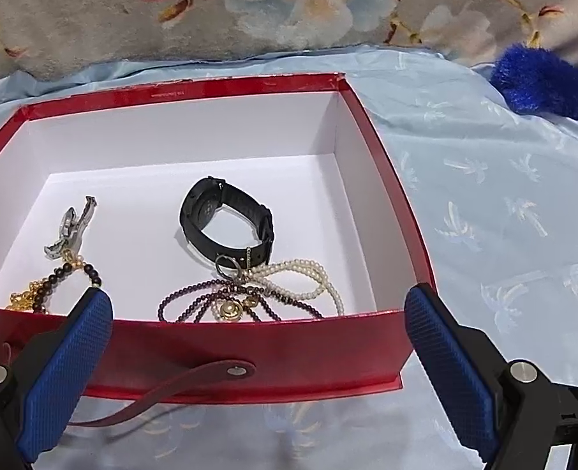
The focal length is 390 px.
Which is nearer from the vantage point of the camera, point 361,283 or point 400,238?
point 400,238

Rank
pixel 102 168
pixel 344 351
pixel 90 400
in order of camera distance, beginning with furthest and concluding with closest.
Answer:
pixel 102 168 > pixel 90 400 > pixel 344 351

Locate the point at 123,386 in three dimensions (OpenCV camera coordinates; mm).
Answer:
(-99, 96, 216)

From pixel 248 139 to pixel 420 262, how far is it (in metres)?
0.235

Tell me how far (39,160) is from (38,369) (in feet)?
1.219

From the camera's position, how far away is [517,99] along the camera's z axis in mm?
432

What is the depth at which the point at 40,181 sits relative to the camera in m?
0.361

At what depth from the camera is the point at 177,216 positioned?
0.338 meters

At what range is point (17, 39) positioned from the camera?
0.420 m

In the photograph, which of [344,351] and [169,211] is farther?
[169,211]

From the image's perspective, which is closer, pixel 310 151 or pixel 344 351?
pixel 344 351

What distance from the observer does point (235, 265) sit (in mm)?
287

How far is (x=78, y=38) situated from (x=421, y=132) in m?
0.475

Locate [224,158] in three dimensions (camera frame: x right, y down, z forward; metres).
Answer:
(-0.065, -0.076, 0.388)

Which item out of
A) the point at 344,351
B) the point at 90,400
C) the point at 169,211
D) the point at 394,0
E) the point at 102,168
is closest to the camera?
the point at 344,351

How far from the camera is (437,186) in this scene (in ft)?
1.205

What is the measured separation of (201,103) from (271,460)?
29.6cm

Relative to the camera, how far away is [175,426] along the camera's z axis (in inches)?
8.48

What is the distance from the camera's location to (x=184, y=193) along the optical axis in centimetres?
35.8

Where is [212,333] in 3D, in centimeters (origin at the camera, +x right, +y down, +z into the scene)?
(-3.3, 4.4, 16.8)

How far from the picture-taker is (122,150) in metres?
0.370

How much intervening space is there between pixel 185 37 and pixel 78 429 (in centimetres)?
48.1

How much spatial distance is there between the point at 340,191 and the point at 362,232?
0.062 meters
